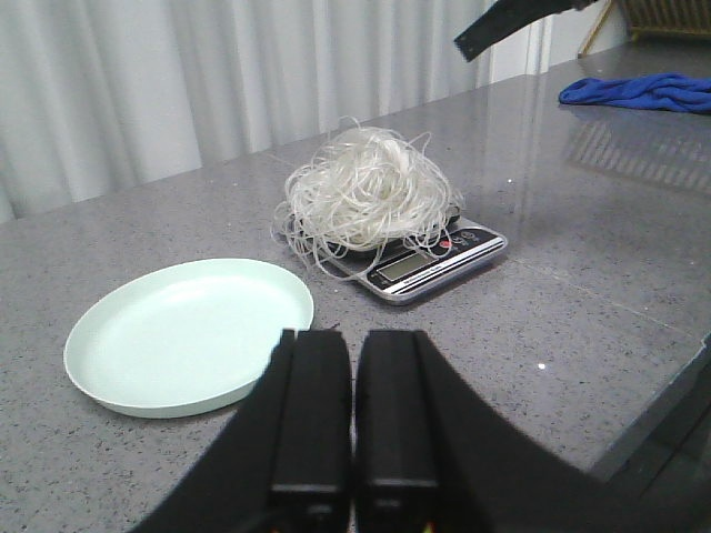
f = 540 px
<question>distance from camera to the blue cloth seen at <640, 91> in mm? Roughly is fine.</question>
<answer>948</answer>
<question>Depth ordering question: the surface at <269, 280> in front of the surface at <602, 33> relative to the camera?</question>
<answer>yes</answer>
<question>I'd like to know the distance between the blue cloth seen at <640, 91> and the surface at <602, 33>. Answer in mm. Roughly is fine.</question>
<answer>492</answer>
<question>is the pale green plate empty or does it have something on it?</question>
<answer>empty</answer>
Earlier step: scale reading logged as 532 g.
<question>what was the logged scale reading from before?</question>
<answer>532 g</answer>
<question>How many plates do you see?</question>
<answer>There is one plate.</answer>
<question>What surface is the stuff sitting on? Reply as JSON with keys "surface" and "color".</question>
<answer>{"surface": "speckled countertop", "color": "gray"}</answer>
